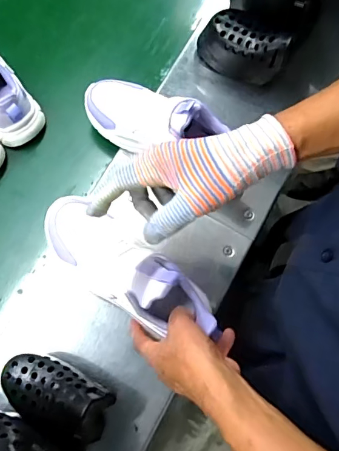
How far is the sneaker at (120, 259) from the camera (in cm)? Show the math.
Edges: (46, 213), (213, 337)
Real size parallel to the image plane ~ 24.3 cm
Apparent size = sqrt((213 - 46)**2 + (337 - 213)**2) = 208 px
Focal length ~ 430 px
Distance from the camera = focal length * real size / apparent size = 430 * 24.3 / 208 = 50.2 cm
